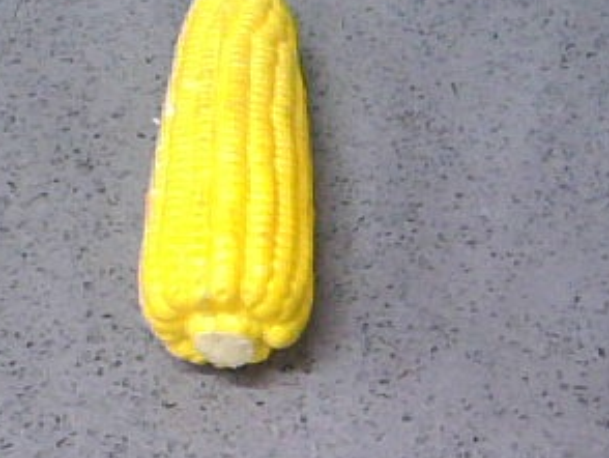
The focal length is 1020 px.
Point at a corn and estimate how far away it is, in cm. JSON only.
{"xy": [226, 247], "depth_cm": 28.0}
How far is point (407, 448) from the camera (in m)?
0.294
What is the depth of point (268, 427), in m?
0.297
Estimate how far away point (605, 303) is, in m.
0.330
